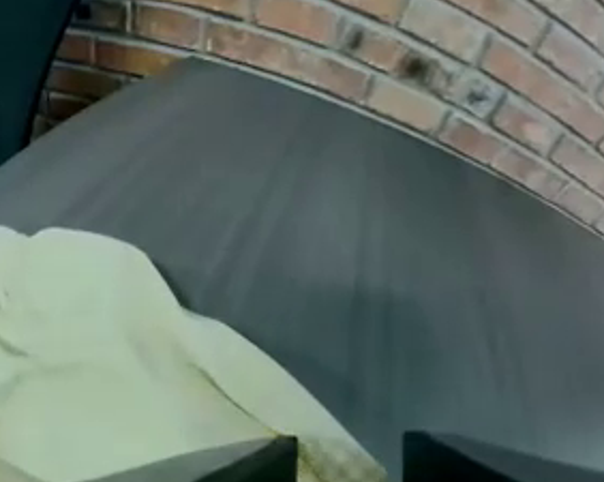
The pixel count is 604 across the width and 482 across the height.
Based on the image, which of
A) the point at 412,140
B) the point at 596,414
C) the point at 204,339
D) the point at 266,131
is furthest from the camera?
the point at 412,140

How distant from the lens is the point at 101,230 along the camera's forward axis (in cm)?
18.9

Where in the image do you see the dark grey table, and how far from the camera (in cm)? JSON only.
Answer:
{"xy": [397, 236], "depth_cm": 26.3}

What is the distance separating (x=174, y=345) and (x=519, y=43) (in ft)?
1.664

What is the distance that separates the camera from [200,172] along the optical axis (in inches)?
9.94

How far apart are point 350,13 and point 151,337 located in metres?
0.431

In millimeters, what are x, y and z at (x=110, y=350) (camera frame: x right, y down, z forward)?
(-90, 48, 136)

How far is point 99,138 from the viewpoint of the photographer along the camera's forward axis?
0.830 ft

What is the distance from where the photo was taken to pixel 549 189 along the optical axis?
0.455 meters

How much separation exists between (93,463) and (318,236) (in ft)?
0.614

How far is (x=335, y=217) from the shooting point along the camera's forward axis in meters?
0.257

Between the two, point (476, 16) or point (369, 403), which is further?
point (476, 16)

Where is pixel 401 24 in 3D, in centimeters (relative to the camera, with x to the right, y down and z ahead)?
(11.9, -28.4, 37.2)

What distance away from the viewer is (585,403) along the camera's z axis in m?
0.182

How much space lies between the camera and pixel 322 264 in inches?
8.50

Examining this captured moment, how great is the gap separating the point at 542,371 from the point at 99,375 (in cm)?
29.0

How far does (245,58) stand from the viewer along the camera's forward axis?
1.444ft

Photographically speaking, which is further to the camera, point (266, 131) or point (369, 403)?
point (266, 131)

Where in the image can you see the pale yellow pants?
(35, 386)
